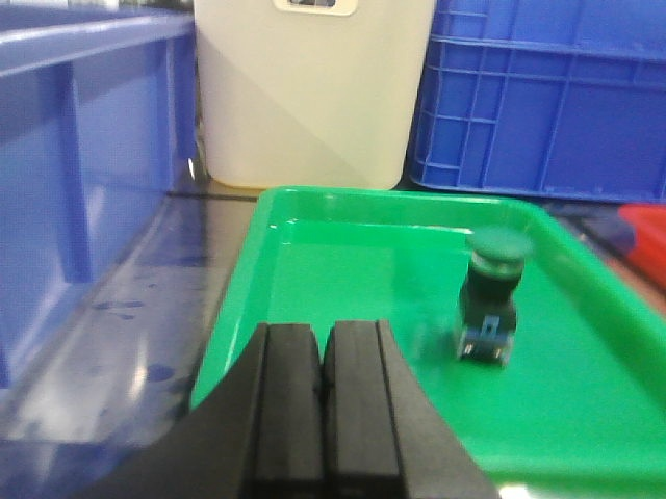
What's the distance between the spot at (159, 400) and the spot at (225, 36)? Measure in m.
0.350m
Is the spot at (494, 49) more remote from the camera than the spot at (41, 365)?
Yes
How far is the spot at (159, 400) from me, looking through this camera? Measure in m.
0.258m
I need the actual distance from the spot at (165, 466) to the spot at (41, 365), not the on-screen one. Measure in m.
0.248m
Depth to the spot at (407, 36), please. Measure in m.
0.490m
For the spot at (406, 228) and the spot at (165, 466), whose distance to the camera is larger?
The spot at (406, 228)
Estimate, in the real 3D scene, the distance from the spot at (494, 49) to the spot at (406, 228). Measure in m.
0.208m
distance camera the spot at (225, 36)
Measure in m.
0.485m
